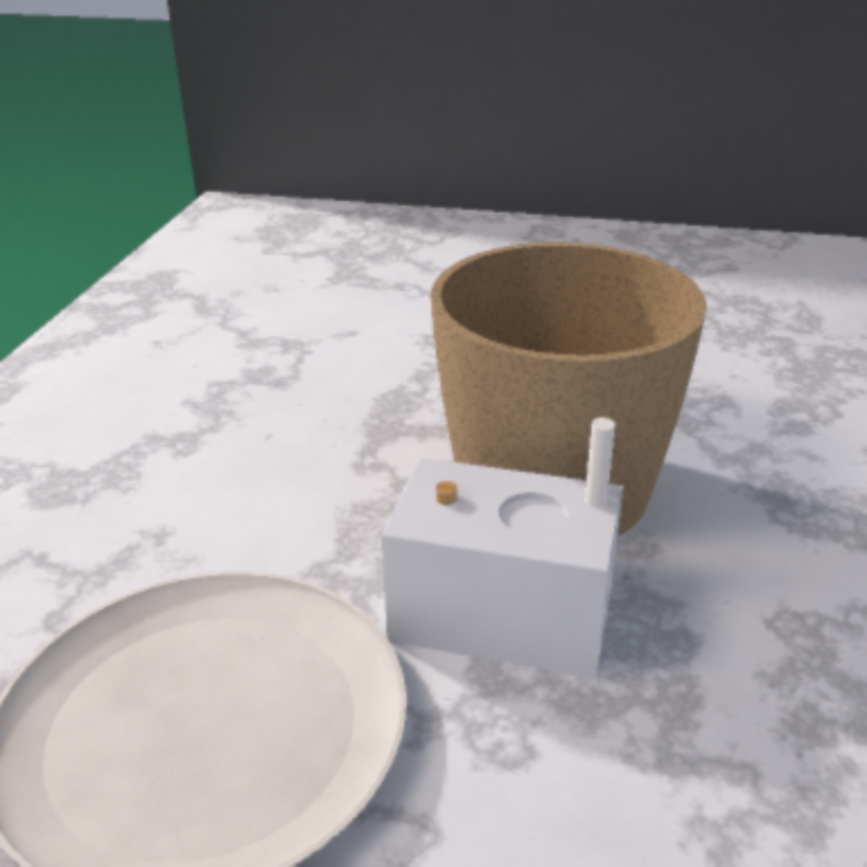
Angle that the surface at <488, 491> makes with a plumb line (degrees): 90
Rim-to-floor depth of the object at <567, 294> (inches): 4
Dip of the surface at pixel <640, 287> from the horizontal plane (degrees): 86
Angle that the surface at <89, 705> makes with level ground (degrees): 0
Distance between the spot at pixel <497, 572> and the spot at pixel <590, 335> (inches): 7
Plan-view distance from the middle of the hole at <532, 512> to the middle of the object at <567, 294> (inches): 4
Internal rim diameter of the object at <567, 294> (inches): 5
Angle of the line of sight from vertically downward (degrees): 57
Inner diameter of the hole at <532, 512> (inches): 1
